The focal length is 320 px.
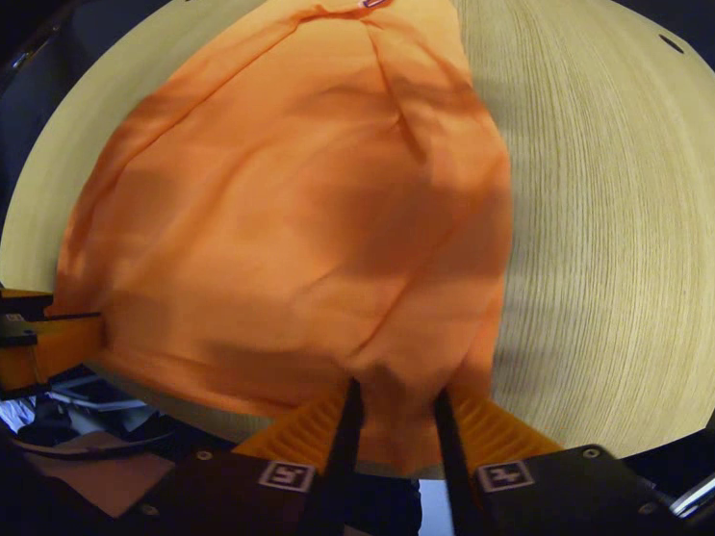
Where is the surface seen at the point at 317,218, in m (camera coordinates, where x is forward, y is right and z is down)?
(0.145, -0.020, -0.026)

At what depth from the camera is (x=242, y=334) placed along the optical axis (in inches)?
5.51

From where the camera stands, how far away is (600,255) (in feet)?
0.411

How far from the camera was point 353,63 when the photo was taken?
156mm

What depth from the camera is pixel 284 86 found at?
158 millimetres

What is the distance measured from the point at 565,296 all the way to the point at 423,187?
0.306 feet

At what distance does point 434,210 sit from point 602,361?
0.420 feet

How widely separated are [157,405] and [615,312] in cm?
28.5

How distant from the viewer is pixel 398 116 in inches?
5.80

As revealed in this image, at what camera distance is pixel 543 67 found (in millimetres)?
149

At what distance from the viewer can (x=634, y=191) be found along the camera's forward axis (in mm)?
126

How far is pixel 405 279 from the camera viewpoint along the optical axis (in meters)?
0.137

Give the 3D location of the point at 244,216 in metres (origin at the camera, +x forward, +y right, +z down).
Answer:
(0.149, -0.058, -0.030)

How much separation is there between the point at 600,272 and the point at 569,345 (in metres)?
0.047

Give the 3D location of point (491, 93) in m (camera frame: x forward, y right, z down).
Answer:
(0.150, 0.080, -0.123)

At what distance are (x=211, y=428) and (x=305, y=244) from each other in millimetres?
141

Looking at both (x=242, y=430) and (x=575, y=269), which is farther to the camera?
(x=242, y=430)

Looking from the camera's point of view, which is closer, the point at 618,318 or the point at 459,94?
the point at 618,318

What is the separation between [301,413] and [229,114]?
0.617ft

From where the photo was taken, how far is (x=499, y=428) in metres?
0.090
